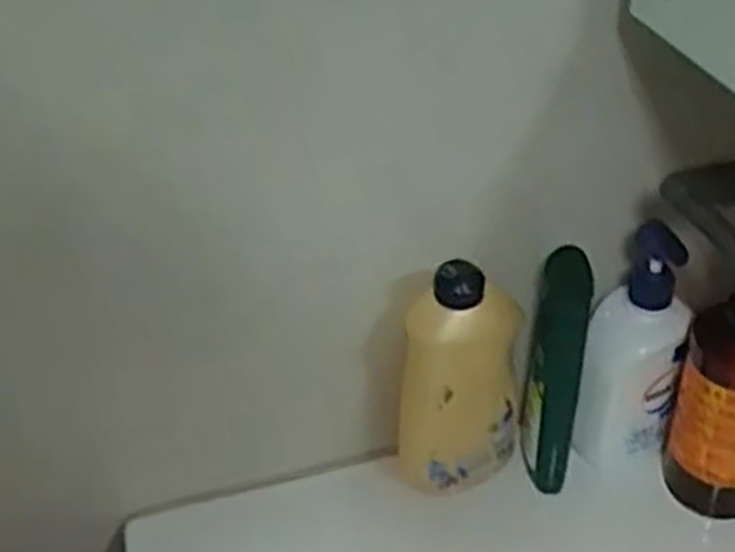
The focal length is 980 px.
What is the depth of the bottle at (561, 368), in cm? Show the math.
Edges: (572, 245), (536, 488)
Physical size ≈ 17.3 cm
Size in pixels = sqrt((572 - 536)^2 + (488 - 245)^2) = 246 px
Distance from the camera = focal length * physical size / size in pixels = 980 * 17.3 / 246 = 68.9 cm
